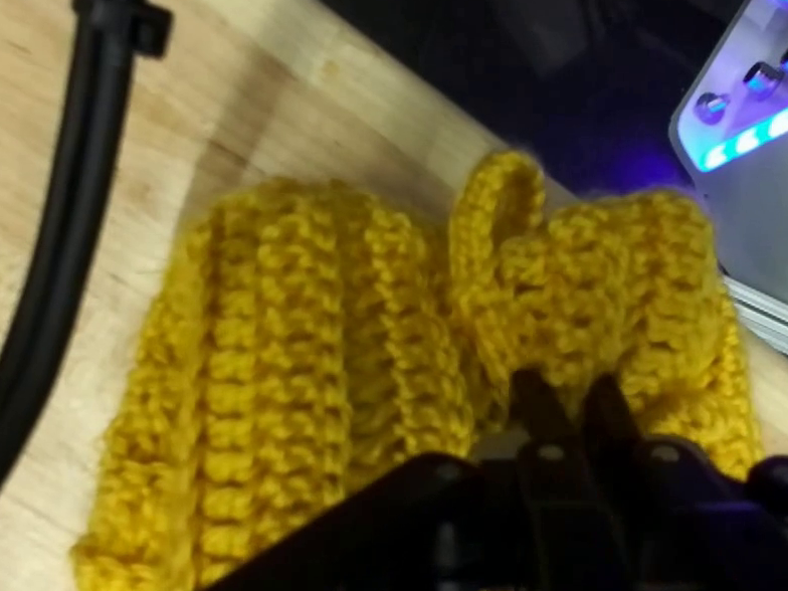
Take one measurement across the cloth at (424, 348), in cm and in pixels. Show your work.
True size ≈ 14.6 cm
Opposite edges: (107, 428), (720, 274)
Size in pixels = √((720 − 107)² + (428 − 274)²) = 632 px
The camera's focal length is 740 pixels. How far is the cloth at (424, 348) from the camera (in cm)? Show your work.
Depth = focal length × true size ÷ size in pixels = 740 × 14.6 ÷ 632 = 17.1 cm
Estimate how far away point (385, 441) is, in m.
0.155
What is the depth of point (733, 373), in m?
0.179
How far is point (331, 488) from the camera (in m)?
0.148
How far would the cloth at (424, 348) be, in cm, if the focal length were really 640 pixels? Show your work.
Depth = focal length × true size ÷ size in pixels = 640 × 14.6 ÷ 632 = 14.8 cm
